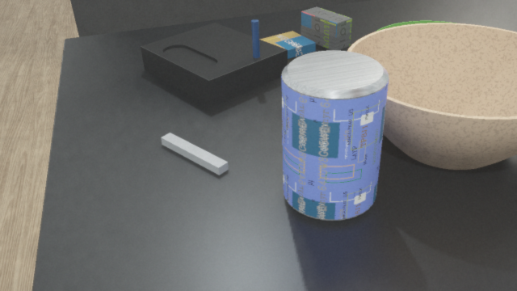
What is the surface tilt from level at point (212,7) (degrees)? 90°
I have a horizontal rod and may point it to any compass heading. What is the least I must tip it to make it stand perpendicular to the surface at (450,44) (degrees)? 21°
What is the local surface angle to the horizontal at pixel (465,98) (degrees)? 48°
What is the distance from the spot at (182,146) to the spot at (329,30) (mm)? 286 millimetres
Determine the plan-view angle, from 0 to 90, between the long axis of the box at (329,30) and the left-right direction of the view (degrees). 52°
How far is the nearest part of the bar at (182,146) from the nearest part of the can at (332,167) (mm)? 55 millimetres
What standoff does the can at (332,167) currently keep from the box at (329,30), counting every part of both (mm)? 259 millimetres
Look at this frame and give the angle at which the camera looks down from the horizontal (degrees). 33°
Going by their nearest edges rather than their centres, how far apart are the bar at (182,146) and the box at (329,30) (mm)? 272 millimetres
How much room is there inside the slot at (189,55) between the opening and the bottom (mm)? 3 millimetres
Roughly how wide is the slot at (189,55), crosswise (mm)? 32 millimetres
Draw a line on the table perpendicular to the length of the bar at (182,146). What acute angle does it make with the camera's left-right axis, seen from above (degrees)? 46°
